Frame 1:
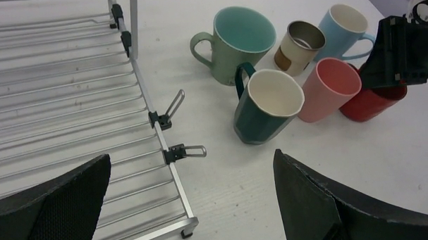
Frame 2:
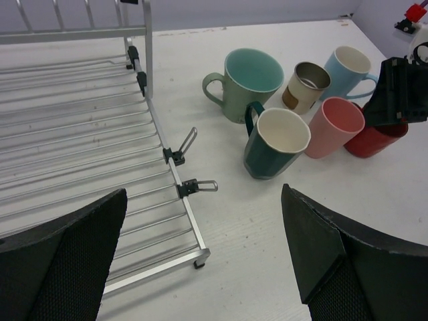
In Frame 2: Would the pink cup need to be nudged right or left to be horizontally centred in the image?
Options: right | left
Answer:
left
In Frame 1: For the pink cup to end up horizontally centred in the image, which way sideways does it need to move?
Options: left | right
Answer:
left
